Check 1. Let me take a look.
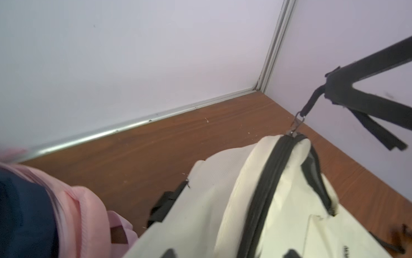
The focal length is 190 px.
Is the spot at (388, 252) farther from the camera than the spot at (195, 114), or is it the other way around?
Seen from the camera, of the spot at (388, 252) and the spot at (195, 114) the further one is the spot at (195, 114).

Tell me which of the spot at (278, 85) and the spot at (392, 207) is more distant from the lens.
Between the spot at (392, 207) and the spot at (278, 85), the one that lies farther from the camera is the spot at (278, 85).

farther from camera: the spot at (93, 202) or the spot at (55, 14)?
Checking the spot at (93, 202) against the spot at (55, 14), the farther from the camera turns out to be the spot at (55, 14).

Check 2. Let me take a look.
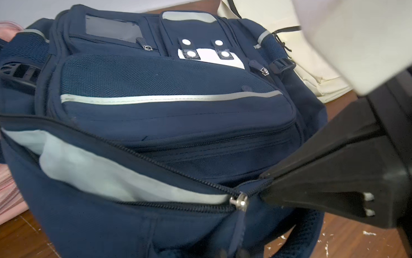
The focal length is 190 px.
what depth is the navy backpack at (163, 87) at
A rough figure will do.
Measured from the camera, the navy backpack at (163, 87) is 0.19 metres away.

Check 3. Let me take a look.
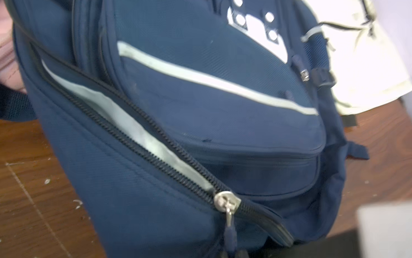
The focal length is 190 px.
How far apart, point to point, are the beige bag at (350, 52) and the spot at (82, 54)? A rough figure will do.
The beige bag at (350, 52) and the spot at (82, 54) are 0.46 metres apart.

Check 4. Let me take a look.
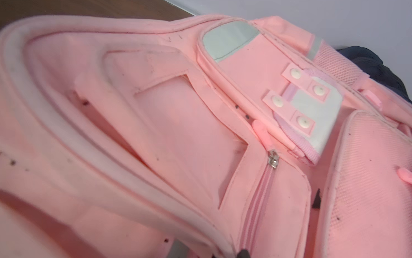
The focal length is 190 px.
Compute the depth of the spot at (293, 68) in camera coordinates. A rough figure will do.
The distance between the lens and the spot at (293, 68) is 0.22 metres.

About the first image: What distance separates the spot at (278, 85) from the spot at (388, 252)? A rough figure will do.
The estimated distance from the spot at (388, 252) to the spot at (278, 85) is 0.52 metres.

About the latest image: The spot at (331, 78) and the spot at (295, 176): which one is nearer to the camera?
Between the spot at (331, 78) and the spot at (295, 176), the lens is nearest to the spot at (295, 176).

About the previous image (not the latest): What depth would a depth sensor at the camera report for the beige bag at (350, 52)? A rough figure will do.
Measured from the camera, the beige bag at (350, 52) is 0.36 metres away.

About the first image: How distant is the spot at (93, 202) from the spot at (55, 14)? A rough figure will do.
Between the spot at (55, 14) and the spot at (93, 202), the distance is 0.28 metres.

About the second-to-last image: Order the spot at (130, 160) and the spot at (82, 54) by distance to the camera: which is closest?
Of the spot at (130, 160) and the spot at (82, 54), the shallower in depth is the spot at (130, 160).

